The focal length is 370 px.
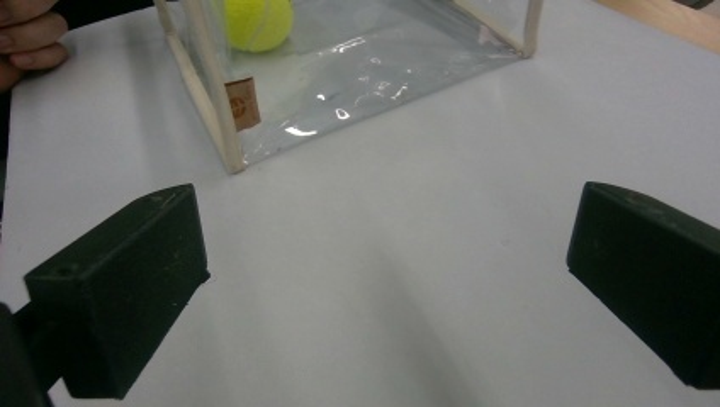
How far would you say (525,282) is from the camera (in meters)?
0.179

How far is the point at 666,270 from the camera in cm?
6.8

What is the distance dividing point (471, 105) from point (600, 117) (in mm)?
84

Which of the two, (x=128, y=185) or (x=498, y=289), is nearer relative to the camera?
(x=498, y=289)

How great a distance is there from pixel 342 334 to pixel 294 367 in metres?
0.025

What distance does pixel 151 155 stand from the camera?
25.2cm

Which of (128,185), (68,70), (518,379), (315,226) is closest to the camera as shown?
(518,379)

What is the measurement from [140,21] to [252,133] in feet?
0.802

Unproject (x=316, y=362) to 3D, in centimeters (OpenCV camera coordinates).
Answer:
(-1.8, 7.0, 16.2)

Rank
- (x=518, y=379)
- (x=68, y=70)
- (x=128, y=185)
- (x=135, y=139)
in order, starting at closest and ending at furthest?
(x=518, y=379), (x=128, y=185), (x=135, y=139), (x=68, y=70)

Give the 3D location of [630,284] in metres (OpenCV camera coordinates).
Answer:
(0.056, 0.016, 0.075)

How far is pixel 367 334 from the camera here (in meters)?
0.169

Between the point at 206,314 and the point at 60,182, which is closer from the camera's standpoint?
the point at 206,314

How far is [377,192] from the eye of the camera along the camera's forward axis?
21.9 centimetres

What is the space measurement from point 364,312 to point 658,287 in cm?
12.4

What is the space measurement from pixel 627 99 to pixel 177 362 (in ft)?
1.044

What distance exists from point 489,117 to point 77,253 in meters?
0.245

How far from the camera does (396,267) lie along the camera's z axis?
18.8cm

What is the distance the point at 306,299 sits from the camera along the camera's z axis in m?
0.181

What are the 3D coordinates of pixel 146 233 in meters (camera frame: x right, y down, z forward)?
(-0.039, 0.005, 0.068)

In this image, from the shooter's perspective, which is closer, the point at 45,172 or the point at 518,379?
the point at 518,379

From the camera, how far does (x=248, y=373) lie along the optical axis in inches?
6.34

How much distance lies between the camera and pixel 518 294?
6.91 inches
